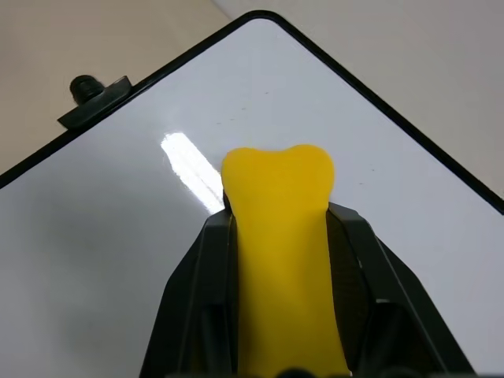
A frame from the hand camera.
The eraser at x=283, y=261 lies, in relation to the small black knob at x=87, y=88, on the right side of it in the image.
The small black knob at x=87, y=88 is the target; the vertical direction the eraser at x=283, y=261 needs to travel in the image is up.
